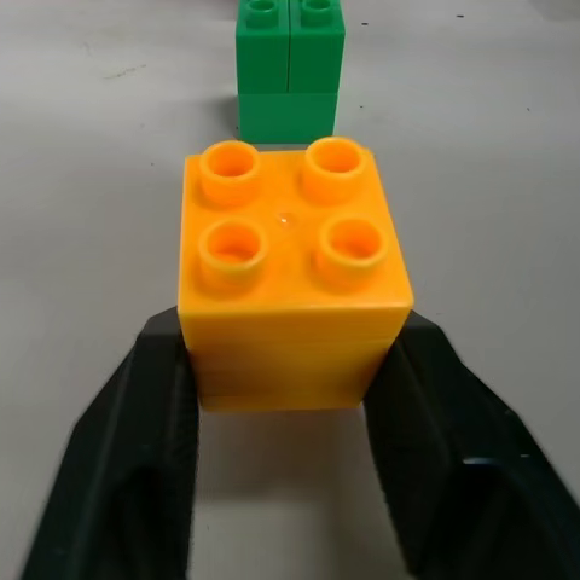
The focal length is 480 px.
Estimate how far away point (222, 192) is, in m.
0.075
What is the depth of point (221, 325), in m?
0.069
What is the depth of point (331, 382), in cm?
8.1
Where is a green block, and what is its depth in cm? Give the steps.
Location: (264, 18)
Edge pixels: (236, 46), (289, 46)
Apparent size = 289 - 236 = 53 px
Actual size ≈ 1.7 cm
Depth = focal length * actual size / apparent size = 480 * 1.7 / 53 = 15.4 cm
